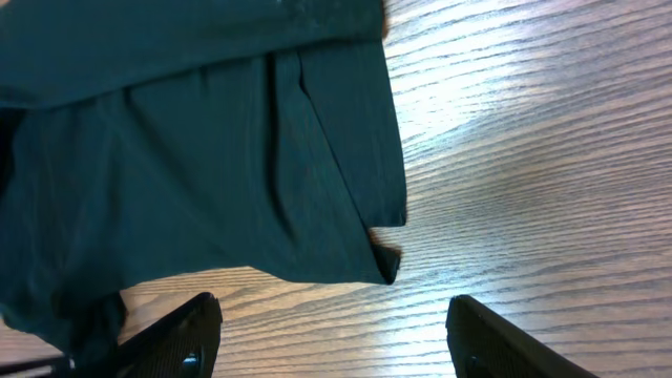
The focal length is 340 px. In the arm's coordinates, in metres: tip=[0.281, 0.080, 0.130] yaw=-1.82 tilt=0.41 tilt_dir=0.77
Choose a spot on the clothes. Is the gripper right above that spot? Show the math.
Clothes: at (189, 137)
Spot straight below the gripper: (408, 197)
Gap right in the image ~ -0.174 m
Gap up in the image ~ 0.035 m
Image right, in the arm's axes = (cos(yaw), sin(yaw)) = (cos(-1.82), sin(-1.82)) = (-0.247, -0.969)
Image up, in the arm's axes = (-sin(yaw), cos(yaw)) = (0.969, -0.247)
Move = gap right * image right + gap up * image up = -0.174 * (-0.247, -0.969) + 0.035 * (0.969, -0.247) = (0.077, 0.160) m
Target = tip + move = (0.281, 0.080) + (0.077, 0.160) = (0.358, 0.240) m
Distance to move = sqrt(0.077**2 + 0.160**2) = 0.178 m
Lined up (within 0.02 m)? 0.178 >= 0.02, so no
